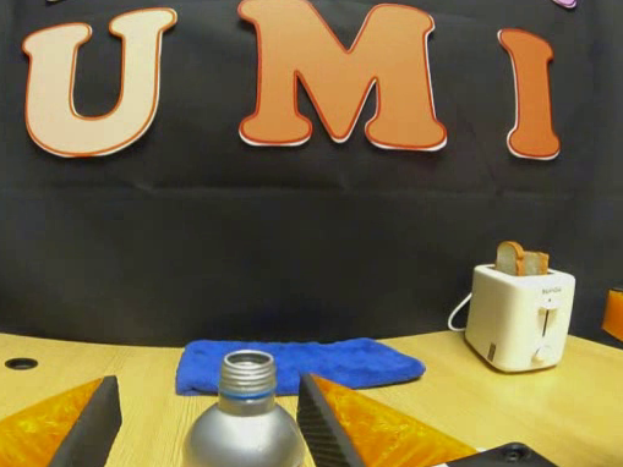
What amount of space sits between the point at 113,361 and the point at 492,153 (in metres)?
0.741

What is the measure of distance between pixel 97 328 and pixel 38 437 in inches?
21.93

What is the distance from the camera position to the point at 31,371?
1.323 ft

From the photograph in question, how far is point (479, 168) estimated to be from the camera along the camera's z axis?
2.164 feet

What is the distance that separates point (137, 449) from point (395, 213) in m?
0.548

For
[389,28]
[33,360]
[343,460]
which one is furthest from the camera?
[389,28]

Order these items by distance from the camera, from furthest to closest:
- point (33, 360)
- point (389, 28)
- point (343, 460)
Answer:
1. point (389, 28)
2. point (33, 360)
3. point (343, 460)

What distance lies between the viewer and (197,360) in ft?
1.638

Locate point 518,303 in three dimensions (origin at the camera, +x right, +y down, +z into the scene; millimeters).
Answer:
(302, 112, 496)

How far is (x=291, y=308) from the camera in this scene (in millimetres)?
624

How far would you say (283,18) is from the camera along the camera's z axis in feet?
1.914

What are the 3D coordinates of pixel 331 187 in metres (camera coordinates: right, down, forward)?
(0.033, -0.083, 0.629)

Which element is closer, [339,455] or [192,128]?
[339,455]

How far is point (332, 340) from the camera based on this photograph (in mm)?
647

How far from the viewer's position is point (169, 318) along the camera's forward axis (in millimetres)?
581

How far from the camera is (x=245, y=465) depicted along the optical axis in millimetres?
141

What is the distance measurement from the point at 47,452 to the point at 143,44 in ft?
2.162

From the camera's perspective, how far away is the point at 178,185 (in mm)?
570

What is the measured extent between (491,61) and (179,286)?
740 mm

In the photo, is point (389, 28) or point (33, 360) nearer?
point (33, 360)

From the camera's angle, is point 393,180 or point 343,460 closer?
point 343,460

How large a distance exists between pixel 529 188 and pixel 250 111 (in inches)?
20.59

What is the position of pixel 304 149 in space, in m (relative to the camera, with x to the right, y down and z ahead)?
(-0.008, -0.149, 0.607)
